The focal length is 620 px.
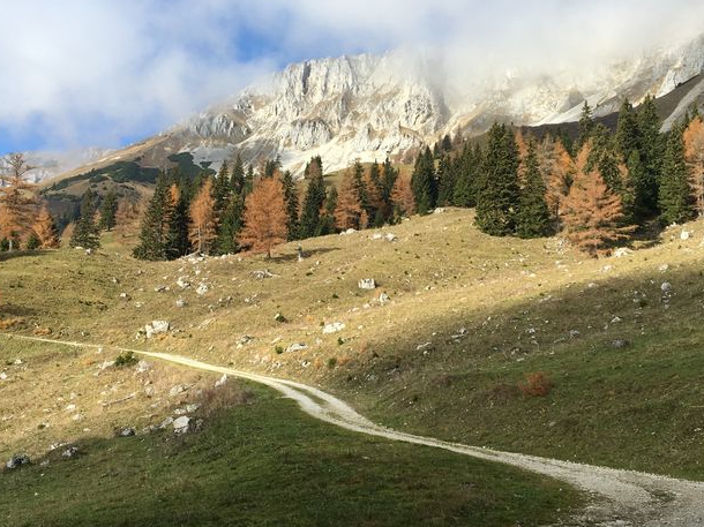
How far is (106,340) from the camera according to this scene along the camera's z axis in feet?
246

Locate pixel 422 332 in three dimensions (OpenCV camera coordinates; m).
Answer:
(6.40, 6.27, 55.76)

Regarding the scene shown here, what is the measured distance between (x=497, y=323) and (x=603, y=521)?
33.7m

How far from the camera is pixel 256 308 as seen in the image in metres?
77.3

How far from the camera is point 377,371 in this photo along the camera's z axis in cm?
5024

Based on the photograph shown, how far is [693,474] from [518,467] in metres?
7.12

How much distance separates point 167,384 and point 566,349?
30.0 metres

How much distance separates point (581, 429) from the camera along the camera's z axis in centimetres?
3212

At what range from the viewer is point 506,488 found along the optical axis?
2358 cm

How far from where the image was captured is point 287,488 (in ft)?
81.1

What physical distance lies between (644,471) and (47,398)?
44.9m

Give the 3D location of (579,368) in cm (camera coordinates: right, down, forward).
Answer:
(1438, 666, 3897)

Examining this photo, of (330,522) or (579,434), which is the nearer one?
(330,522)

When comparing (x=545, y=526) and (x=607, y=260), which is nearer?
(x=545, y=526)

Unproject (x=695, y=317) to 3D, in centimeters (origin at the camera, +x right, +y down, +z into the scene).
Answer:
(2465, 394, 4428)

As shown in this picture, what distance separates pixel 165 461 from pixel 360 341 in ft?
92.0

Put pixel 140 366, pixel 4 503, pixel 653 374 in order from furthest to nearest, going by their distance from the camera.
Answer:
pixel 140 366 → pixel 653 374 → pixel 4 503

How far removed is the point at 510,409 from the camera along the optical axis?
36065 mm

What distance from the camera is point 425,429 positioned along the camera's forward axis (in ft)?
121

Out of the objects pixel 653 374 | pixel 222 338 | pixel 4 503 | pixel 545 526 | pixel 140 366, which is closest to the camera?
pixel 545 526

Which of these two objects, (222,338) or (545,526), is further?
(222,338)

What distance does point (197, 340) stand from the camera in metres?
70.3

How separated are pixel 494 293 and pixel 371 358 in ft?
62.3
